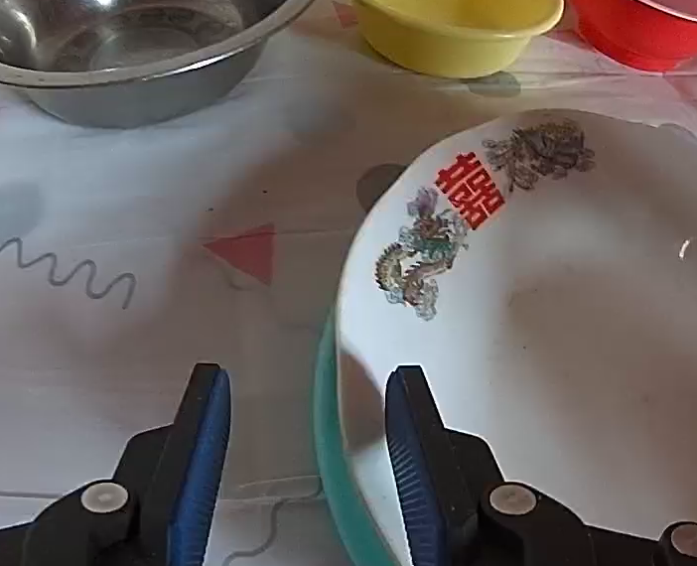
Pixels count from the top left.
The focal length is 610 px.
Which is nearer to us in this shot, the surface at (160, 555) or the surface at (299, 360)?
the surface at (160, 555)
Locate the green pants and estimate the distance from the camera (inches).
not in the image
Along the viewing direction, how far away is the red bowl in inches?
10.1 in
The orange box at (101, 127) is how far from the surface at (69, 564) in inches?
not in the image
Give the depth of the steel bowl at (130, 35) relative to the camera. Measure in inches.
11.3 in
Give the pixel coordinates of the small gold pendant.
not in this picture
